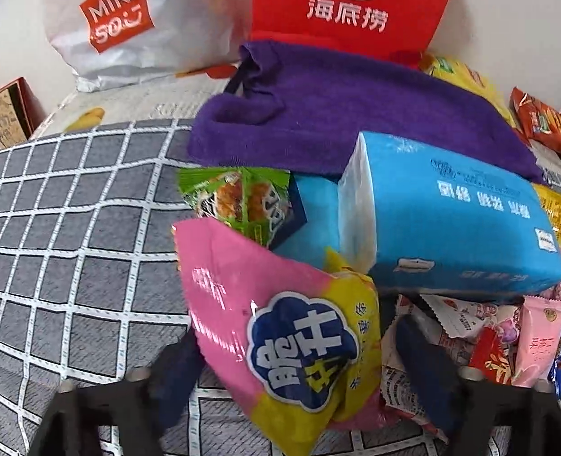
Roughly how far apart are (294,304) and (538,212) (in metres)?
0.182

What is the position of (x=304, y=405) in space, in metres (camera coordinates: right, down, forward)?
(0.007, 0.055, 0.073)

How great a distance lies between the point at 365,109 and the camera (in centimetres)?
25.9

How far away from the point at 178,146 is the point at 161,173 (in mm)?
28

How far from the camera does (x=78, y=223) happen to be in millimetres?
164

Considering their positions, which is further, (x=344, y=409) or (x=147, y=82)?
(x=147, y=82)

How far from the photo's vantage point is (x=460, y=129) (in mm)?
267

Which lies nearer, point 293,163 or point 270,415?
point 270,415

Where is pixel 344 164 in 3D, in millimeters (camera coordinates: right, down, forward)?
(43, -44, 183)

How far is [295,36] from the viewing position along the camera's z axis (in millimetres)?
281

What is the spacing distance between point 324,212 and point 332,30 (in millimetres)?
247

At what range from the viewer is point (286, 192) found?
17.0cm

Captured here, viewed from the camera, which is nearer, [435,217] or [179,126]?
[435,217]

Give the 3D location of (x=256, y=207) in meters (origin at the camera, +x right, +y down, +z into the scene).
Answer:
(-0.011, -0.009, 0.124)

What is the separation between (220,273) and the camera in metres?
0.088

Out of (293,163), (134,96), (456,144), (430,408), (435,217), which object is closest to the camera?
(430,408)

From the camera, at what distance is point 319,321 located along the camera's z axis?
7.5 centimetres

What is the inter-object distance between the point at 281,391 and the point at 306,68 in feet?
1.089

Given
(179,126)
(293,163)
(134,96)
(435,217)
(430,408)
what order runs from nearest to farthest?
(430,408)
(435,217)
(293,163)
(179,126)
(134,96)

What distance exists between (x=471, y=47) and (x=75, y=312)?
61.0cm

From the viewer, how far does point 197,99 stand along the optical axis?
0.260 m

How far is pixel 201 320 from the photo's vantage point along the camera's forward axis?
89 millimetres

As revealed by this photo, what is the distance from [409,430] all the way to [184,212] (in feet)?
0.623
